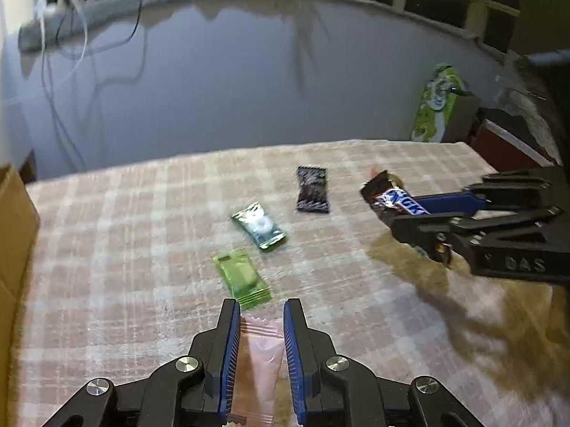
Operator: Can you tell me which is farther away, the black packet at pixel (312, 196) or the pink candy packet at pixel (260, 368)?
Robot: black packet
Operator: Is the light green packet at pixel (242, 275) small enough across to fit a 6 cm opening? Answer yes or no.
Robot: Yes.
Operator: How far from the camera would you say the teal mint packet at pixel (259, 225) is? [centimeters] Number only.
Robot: 22.7
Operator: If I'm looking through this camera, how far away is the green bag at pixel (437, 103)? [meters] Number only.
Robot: 0.711
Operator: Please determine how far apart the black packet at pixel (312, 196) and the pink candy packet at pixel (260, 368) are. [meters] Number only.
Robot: 0.170
